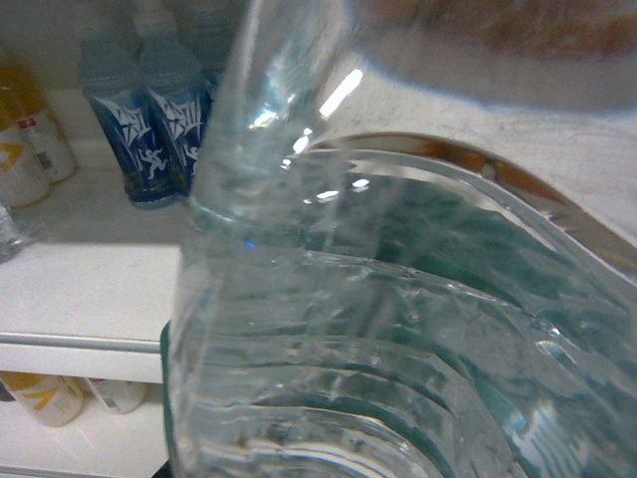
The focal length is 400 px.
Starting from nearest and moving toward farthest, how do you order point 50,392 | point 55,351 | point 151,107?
1. point 55,351
2. point 151,107
3. point 50,392

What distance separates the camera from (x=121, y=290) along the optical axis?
385mm

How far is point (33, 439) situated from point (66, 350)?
0.376 m

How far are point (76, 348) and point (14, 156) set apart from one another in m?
0.320

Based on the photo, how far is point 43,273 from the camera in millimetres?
416

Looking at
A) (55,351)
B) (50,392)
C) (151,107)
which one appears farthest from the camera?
(50,392)

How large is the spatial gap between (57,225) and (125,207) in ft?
0.269

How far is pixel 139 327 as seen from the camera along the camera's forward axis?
1.126 ft

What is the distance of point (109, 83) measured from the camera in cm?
42.1

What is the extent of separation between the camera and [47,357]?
34.3 centimetres

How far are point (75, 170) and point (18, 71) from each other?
0.144 metres

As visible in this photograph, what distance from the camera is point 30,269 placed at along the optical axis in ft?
1.391

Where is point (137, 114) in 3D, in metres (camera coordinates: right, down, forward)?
(-0.211, -0.151, 0.444)

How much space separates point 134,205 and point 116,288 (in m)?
0.160

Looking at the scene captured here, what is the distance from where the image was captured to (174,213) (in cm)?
49.8

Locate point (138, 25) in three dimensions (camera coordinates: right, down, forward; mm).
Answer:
(-186, -223, 393)

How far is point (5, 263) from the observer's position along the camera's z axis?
436 mm

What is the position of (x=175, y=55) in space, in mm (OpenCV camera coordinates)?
(-153, -198, 403)

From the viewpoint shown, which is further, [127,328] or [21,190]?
[21,190]

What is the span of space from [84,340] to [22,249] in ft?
0.652

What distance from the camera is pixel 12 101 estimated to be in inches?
20.06

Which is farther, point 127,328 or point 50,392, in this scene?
point 50,392

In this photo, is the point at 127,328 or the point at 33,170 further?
the point at 33,170
